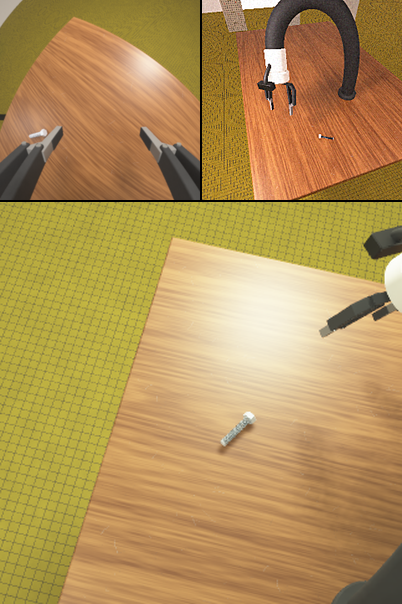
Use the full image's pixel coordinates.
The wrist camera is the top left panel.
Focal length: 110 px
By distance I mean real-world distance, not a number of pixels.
Point column 113, row 172 and point column 97, row 47 sit about 0.268 m from each other.
The estimated depth of the bolt seen at column 42, row 133 from the camera is 0.230 m.
Point column 0, row 115 and the bolt seen at column 42, row 133 are 1.527 m apart.
